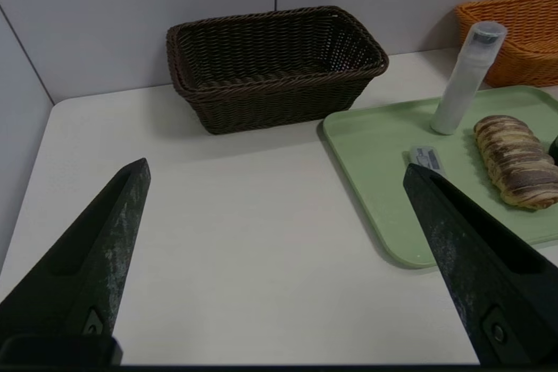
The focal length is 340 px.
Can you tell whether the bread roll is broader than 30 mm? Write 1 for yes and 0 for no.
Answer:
1
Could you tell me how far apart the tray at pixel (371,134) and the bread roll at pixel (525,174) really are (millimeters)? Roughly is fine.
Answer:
189
